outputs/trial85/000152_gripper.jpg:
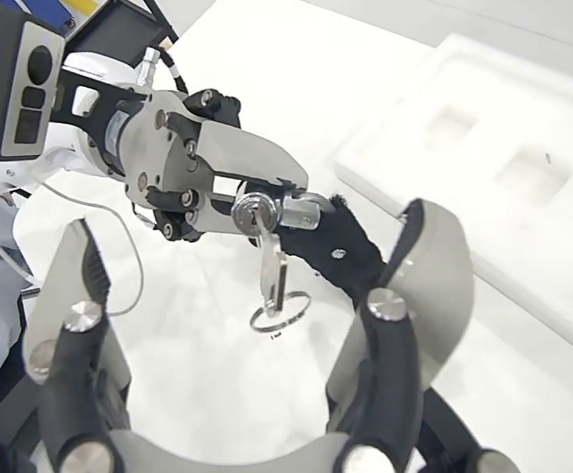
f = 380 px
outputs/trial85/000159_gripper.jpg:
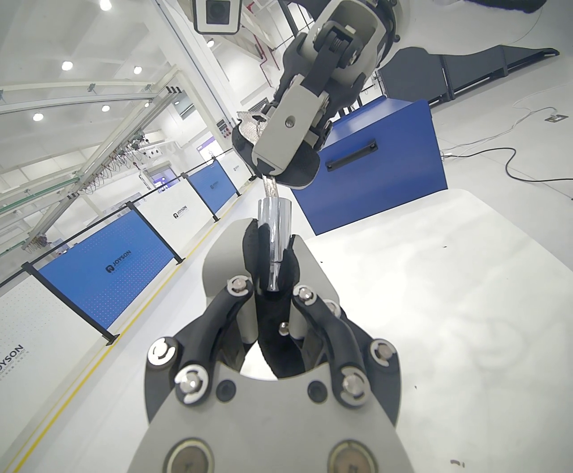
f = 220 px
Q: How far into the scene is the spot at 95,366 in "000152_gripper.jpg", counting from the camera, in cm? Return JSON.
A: {"result_cm": 7.5}
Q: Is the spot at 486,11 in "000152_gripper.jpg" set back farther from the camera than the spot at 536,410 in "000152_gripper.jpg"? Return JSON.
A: {"result": true}
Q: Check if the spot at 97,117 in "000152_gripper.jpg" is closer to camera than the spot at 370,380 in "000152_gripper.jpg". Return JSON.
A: {"result": false}
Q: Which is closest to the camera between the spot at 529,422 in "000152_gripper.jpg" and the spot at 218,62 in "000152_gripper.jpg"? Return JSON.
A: {"result": "spot at 529,422 in \"000152_gripper.jpg\""}
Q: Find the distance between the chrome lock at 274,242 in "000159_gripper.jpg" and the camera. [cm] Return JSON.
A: {"result_cm": 11.5}
